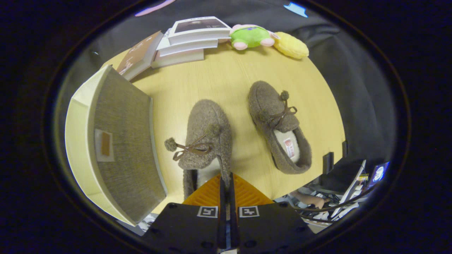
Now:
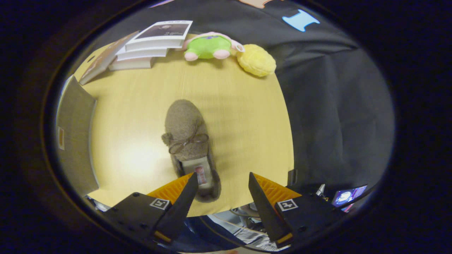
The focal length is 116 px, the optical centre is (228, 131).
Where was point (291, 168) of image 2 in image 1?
[344, 139]
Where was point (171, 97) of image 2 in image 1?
[240, 83]
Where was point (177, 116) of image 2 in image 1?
[265, 94]
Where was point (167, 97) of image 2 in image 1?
[236, 83]
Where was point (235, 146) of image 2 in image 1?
[305, 121]
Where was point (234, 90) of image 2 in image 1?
[287, 72]
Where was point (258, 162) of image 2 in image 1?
[323, 134]
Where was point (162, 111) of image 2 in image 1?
[237, 95]
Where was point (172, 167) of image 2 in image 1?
[261, 146]
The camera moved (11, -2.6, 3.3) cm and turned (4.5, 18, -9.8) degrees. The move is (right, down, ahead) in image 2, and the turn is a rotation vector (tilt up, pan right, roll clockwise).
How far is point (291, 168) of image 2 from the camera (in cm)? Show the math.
Match in image 1: (344, 139)
Lens distortion: too large to triangulate
Depth by eye ≈ 41.9 cm
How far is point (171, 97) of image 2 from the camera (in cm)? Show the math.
Match in image 1: (240, 83)
Lens distortion: too large to triangulate
Depth by eye ≈ 25.8 cm
